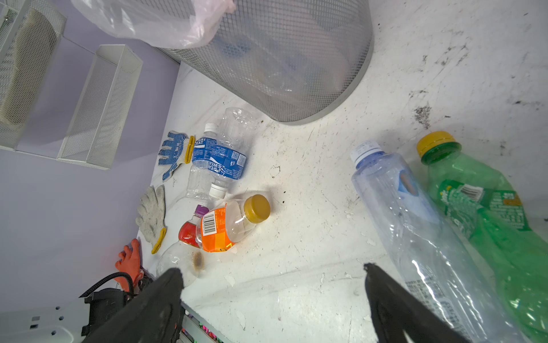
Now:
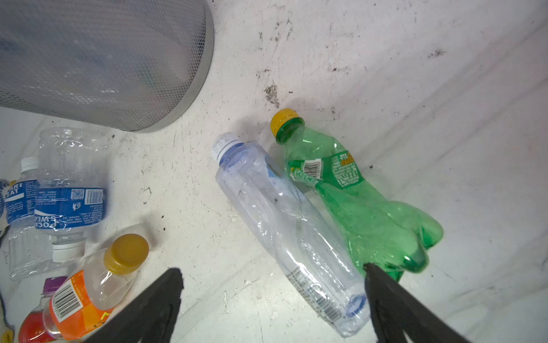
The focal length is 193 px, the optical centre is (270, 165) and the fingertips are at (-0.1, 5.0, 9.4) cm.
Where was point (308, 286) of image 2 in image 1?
[435, 301]
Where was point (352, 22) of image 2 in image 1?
out of view
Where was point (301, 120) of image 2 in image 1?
[459, 146]
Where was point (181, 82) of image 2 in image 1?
[335, 91]
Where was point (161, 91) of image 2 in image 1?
[318, 95]
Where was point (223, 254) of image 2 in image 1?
[330, 242]
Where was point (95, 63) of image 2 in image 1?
[293, 69]
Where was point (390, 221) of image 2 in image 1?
out of view
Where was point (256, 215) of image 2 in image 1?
[391, 219]
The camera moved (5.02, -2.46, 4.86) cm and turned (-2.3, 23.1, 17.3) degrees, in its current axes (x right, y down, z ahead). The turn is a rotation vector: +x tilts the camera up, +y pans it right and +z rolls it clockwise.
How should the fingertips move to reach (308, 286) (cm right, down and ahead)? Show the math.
Match in image 1: (435, 301)
Lens distortion: small
Without the rotation = (435, 301) rotated by (2.3, -23.1, -17.3) degrees = (352, 230)
Parallax in y = 230 - 286 = -56 px
Pixels from centre = 230 - 165 = 65 px
Depth = (focal length * move down - pixels from centre * move ahead) / parallax = (193 * (-2.46) - 65 * 4.86) / (-56) = (-474.78 - 315.9) / (-56) = -790.68 / (-56) = 14.1 cm
Right of the camera ≈ 2.8 cm
Down from the camera ≈ 8.3 cm
Offset = (right, down, depth) - fingertips = (2.8, 8.3, 14.1) - (-0.1, 5.0, 9.4) = (2.9, 3.3, 4.7) cm
Is that point where the fingertips would close? no
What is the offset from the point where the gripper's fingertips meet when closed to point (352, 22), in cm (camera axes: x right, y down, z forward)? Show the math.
Match in image 1: out of view, so can't triangulate
Estimated depth ≈ 19.7 cm
Right of the camera ≈ 8.4 cm
Down from the camera ≈ -13.7 cm
Offset = (right, down, depth) - fingertips = (8.4, -13.7, 19.7) - (-0.1, 5.0, 9.4) = (8.5, -18.7, 10.3) cm
Is that point where the fingertips would close? no
